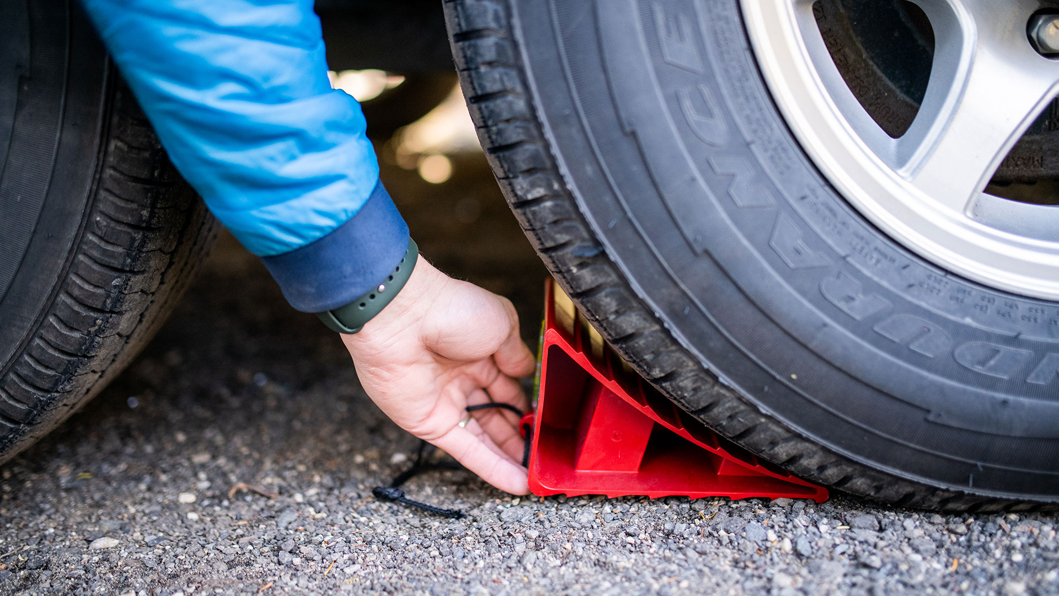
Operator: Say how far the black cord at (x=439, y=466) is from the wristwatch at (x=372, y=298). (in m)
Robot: 0.151
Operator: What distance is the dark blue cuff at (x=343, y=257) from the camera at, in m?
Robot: 0.416
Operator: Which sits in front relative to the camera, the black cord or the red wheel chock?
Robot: red wheel chock
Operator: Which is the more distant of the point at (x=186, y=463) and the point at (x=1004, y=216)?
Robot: point at (x=186, y=463)
